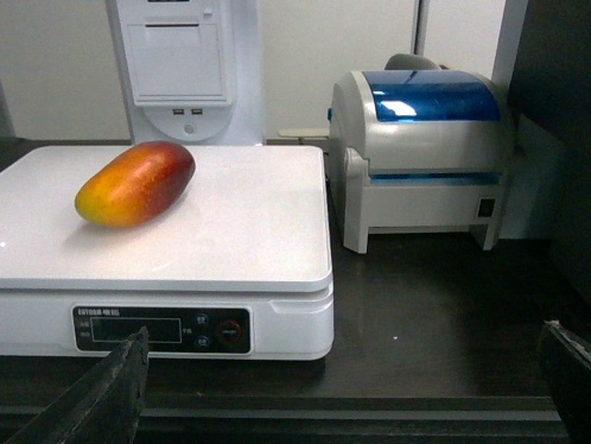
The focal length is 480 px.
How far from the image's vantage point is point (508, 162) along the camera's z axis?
1.606 ft

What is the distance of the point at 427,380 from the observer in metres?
0.38

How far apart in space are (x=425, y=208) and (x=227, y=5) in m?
0.32

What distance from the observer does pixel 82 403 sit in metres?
0.08

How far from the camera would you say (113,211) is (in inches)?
14.86

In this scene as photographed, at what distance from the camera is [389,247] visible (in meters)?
0.55

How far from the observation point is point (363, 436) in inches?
15.01

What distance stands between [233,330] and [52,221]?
19.7cm

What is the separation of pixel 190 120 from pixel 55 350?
1.190 feet

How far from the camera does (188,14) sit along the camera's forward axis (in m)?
0.55

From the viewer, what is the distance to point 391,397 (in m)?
0.36

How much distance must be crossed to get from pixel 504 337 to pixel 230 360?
0.24m

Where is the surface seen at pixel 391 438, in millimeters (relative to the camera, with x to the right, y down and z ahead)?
(78, 177, 382)

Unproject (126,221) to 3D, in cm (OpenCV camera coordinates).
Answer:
(-13.7, 0.0, 38.7)

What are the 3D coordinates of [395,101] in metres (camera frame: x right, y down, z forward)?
(0.102, -0.122, 0.487)

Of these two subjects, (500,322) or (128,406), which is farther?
(500,322)

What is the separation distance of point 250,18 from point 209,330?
16.20 inches

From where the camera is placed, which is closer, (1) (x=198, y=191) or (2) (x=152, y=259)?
(2) (x=152, y=259)

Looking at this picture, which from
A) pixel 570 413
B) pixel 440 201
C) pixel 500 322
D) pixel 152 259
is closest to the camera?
pixel 570 413

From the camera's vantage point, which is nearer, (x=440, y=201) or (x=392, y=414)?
(x=392, y=414)

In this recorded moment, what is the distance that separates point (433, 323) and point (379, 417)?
4.25 inches

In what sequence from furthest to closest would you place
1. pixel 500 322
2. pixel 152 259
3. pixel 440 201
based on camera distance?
pixel 440 201
pixel 500 322
pixel 152 259

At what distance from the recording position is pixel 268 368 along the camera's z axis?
384 mm
